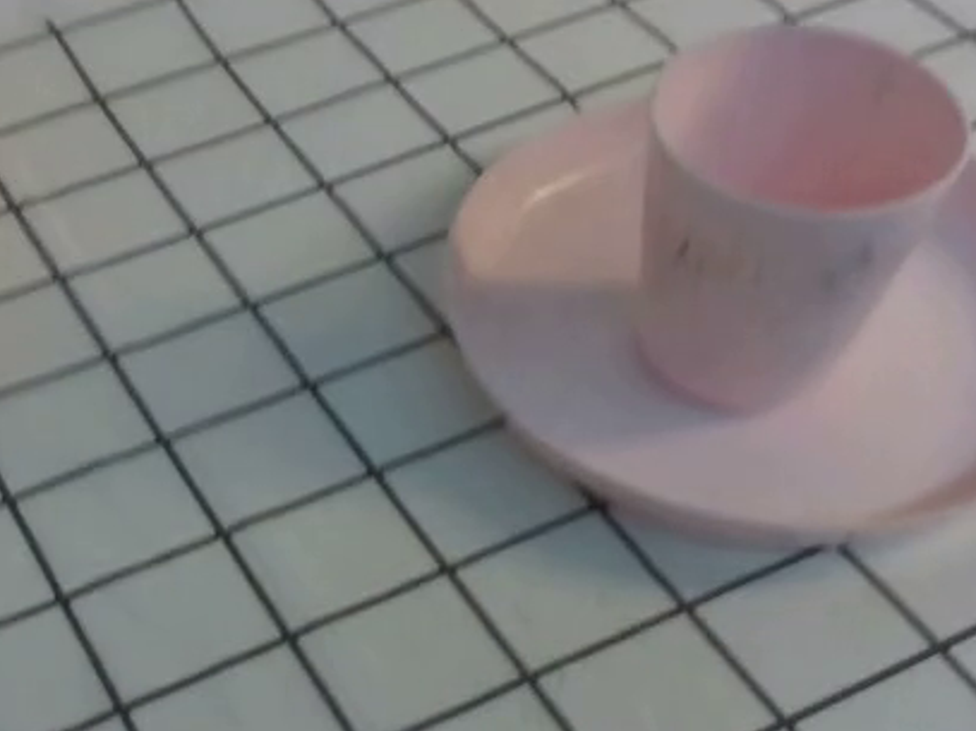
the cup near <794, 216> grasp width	0.071 m
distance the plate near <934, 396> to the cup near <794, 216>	0.101 m
